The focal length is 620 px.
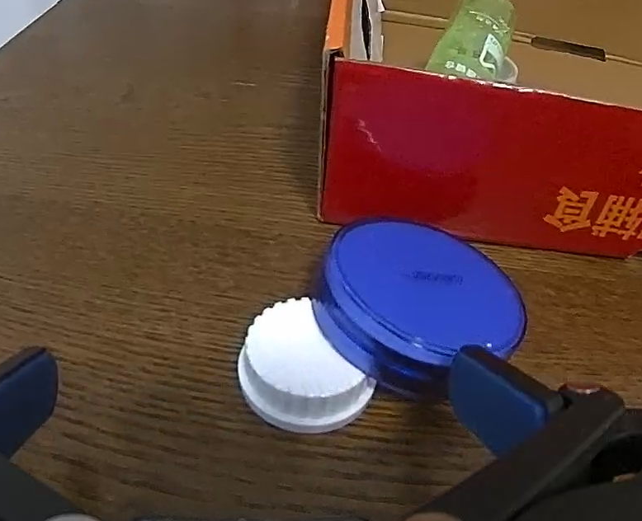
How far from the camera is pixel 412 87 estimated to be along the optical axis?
189 millimetres

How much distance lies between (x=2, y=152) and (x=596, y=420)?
264 millimetres

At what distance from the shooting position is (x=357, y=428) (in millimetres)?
173

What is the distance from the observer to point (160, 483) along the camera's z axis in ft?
0.51

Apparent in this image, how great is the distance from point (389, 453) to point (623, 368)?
0.09 metres

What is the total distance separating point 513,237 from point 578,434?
15.3 centimetres

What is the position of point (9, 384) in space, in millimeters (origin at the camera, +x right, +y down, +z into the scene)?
(-60, 26, 108)

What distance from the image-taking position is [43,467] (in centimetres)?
15.2

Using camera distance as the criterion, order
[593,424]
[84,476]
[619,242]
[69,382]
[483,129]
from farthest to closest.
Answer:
1. [619,242]
2. [483,129]
3. [69,382]
4. [84,476]
5. [593,424]

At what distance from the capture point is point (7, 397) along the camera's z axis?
10.7cm

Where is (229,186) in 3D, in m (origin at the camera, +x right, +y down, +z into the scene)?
(-0.037, -0.030, 0.251)

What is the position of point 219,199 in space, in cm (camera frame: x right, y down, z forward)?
(-4.0, -2.5, 24.4)

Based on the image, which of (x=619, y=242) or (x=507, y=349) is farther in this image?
(x=619, y=242)

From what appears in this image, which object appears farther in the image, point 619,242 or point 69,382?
point 619,242

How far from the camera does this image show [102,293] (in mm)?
202

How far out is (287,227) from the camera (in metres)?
0.23

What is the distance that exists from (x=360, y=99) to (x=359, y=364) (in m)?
0.09

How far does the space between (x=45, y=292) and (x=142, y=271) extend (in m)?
0.04

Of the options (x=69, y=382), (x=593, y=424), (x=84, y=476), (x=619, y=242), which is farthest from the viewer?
(x=619, y=242)

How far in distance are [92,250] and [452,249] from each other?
12.8cm

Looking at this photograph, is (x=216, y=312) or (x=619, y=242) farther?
(x=619, y=242)

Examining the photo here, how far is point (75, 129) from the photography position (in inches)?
10.72

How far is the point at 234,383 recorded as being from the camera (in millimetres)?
181
